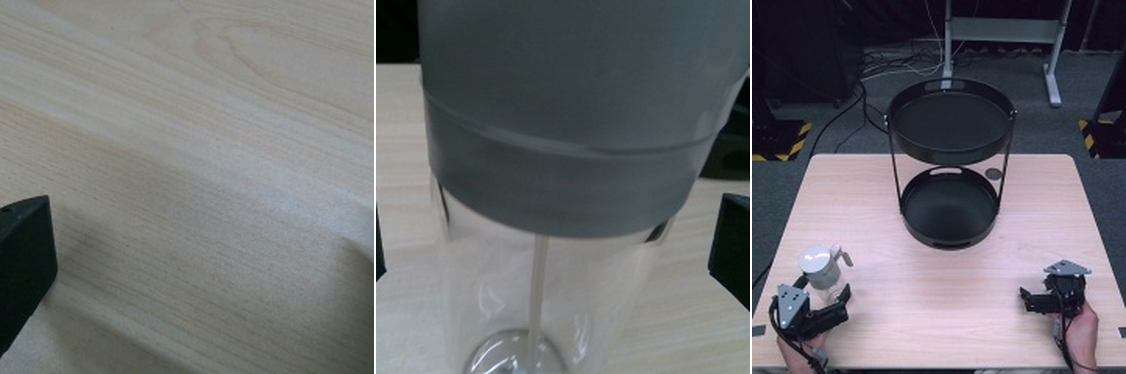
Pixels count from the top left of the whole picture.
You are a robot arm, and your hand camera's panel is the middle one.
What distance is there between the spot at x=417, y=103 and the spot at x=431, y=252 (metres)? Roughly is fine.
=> 0.23 metres
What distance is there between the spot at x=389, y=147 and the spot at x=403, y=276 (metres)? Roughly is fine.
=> 0.15 metres
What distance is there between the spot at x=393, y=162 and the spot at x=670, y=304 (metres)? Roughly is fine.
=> 0.23 metres
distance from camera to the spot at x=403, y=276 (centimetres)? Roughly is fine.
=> 18 centimetres
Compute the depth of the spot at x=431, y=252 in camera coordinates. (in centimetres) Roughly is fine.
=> 20 centimetres
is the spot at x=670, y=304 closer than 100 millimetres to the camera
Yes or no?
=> No
